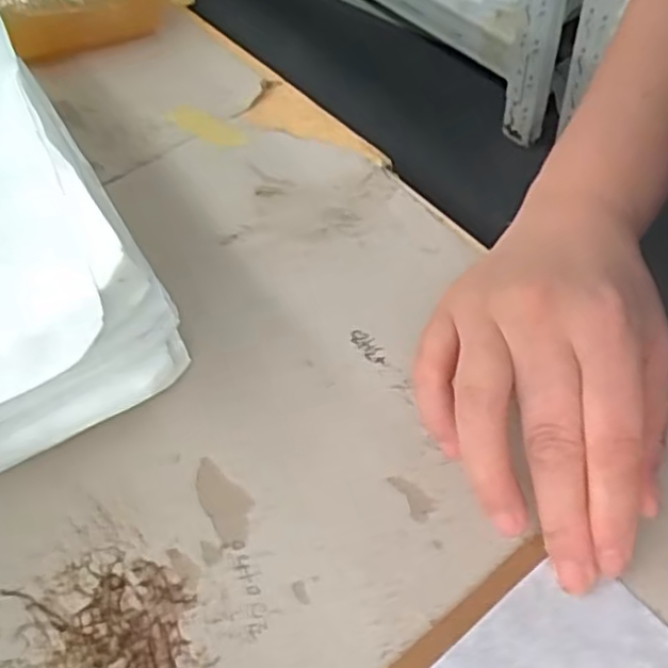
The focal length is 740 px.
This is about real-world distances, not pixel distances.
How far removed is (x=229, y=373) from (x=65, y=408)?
0.066 m

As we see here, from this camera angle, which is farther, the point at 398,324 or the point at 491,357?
the point at 398,324

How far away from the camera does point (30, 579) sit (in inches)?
10.85

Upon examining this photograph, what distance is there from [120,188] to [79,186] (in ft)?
0.360

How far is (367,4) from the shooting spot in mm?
1668

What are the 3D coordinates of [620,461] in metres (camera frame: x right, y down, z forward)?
(0.093, 0.041, 0.235)

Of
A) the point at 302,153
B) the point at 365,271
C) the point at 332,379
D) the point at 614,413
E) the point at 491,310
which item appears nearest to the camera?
the point at 614,413

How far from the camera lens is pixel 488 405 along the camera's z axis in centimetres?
24.4

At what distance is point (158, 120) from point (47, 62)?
0.094 meters

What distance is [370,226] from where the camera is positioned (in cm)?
36.0

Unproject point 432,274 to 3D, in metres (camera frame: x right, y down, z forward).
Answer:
(0.045, -0.027, 0.337)

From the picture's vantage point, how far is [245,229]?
1.199ft

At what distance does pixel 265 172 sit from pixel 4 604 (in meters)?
0.229

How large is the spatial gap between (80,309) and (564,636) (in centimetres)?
19.6

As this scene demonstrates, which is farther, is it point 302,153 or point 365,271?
point 302,153

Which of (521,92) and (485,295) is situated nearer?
(485,295)

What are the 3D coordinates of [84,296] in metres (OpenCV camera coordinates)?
(-0.084, -0.013, 0.257)

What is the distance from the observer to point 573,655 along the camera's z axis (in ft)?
0.792

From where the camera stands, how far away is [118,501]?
289mm

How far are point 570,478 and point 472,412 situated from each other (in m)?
0.040

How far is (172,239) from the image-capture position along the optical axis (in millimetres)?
360

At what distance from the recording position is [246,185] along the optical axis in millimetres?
382

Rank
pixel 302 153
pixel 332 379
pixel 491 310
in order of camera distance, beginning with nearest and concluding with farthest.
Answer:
pixel 491 310
pixel 332 379
pixel 302 153
